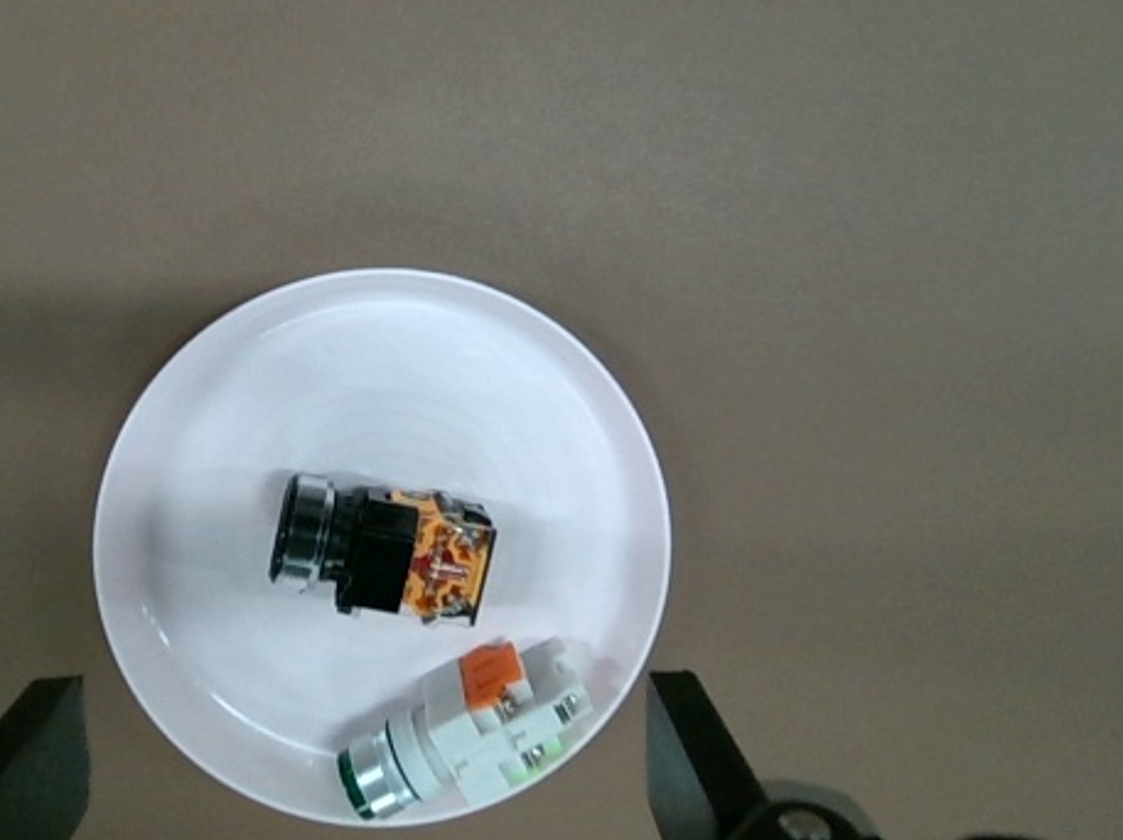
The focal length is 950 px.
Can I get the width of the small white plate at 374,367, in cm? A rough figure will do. Approximately 19 cm
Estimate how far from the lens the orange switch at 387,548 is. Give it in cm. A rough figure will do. Approximately 29 cm
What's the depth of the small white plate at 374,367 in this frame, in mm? Approximately 311 mm
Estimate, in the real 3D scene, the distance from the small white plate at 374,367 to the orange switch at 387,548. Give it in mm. Approximately 59 mm
